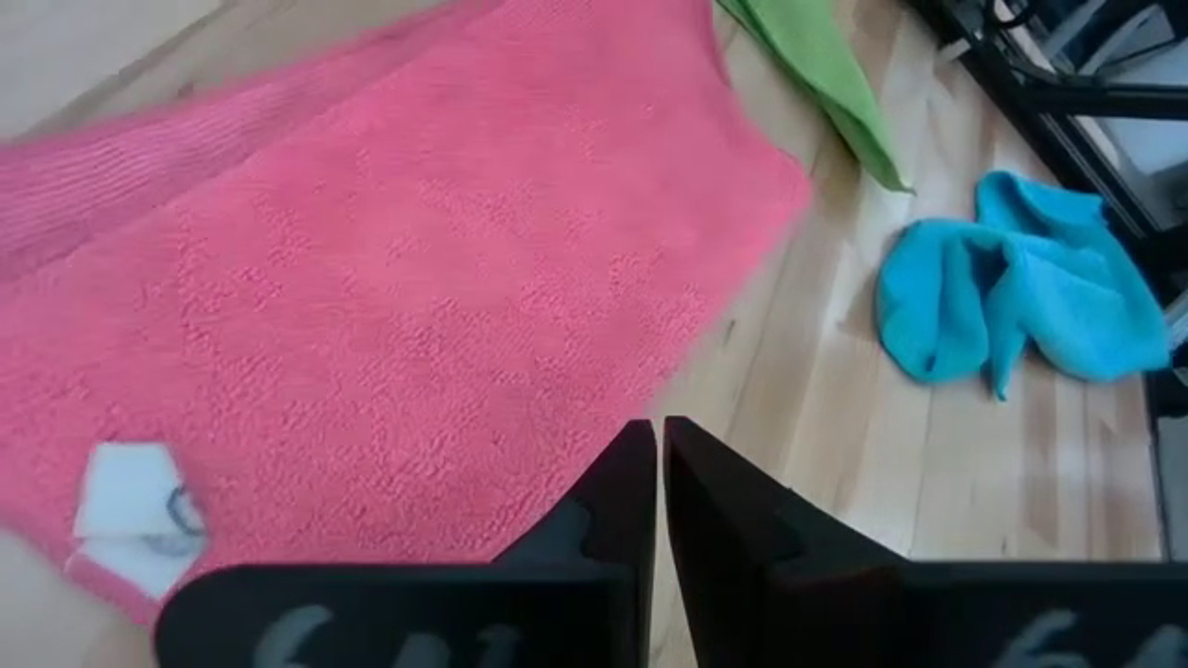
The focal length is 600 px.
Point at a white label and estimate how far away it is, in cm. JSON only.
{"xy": [129, 500], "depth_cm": 13.8}
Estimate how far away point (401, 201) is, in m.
0.20
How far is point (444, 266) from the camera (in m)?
0.20
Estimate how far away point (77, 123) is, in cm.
15.4
